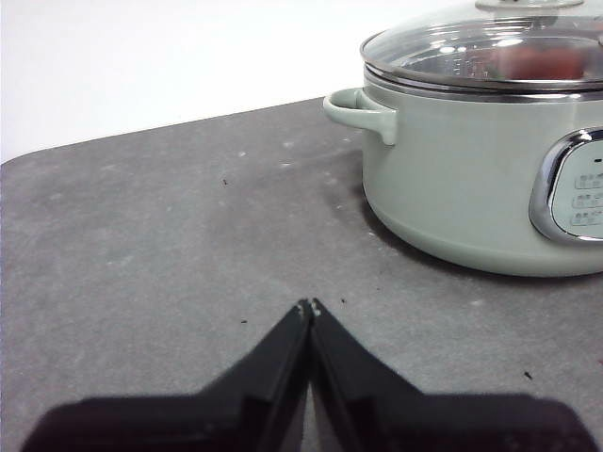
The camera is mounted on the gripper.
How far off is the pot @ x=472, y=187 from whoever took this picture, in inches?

10.4 inches

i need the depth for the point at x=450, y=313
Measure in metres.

0.288 metres

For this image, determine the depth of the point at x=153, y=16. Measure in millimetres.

649 millimetres

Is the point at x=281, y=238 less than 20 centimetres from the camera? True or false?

false

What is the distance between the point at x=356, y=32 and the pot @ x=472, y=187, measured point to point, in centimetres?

57.5 centimetres

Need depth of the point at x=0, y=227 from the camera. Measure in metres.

0.476 metres

